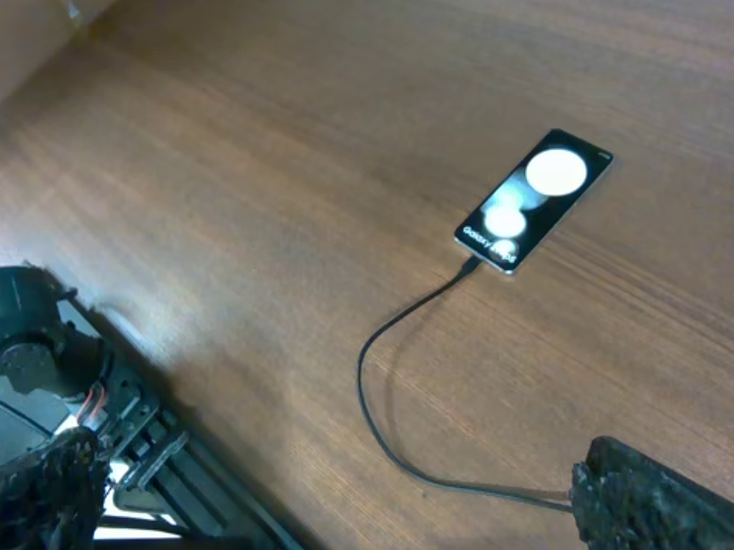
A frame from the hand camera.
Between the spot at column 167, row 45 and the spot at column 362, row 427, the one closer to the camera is the spot at column 362, row 427.
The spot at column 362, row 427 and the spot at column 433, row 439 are 6.2cm apart.
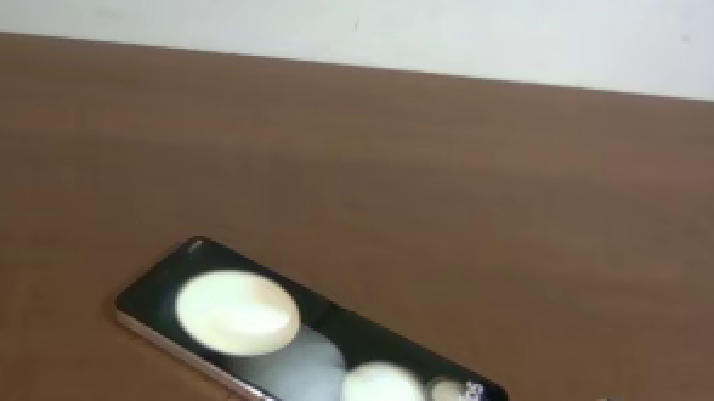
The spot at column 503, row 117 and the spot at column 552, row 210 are 12.3cm apart.
